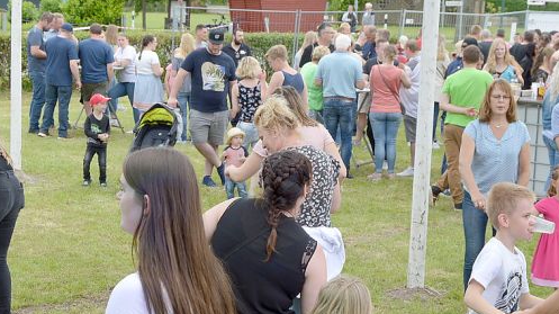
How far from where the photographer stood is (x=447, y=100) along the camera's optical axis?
1068 cm

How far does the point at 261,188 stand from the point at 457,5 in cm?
4093

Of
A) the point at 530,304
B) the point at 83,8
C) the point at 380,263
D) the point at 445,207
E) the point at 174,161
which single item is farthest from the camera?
the point at 83,8

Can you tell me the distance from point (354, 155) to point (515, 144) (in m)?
8.26

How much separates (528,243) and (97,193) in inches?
205

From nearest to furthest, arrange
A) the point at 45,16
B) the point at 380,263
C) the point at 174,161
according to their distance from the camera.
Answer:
1. the point at 174,161
2. the point at 380,263
3. the point at 45,16

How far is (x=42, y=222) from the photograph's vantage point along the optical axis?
1033 cm

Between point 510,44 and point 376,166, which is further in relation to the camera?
point 510,44

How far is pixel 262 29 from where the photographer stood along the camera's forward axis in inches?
1488

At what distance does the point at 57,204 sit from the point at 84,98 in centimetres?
543

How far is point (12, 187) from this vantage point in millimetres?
6302

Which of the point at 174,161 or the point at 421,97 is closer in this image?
the point at 174,161

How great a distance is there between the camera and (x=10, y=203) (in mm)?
6264

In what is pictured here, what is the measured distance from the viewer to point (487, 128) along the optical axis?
23.7 ft

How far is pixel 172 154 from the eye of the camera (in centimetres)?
286

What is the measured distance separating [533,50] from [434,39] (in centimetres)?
982

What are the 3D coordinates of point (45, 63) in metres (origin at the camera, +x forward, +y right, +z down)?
(16.43, -3.98, -1.59)

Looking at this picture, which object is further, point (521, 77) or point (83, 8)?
point (83, 8)

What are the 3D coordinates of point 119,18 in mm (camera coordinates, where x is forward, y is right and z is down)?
(34306, -5655, -4885)

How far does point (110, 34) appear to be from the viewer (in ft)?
54.1

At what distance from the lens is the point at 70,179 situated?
12615 millimetres

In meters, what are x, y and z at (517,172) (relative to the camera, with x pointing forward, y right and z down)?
(7.31, 1.79, 0.12)

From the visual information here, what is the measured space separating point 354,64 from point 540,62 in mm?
4201
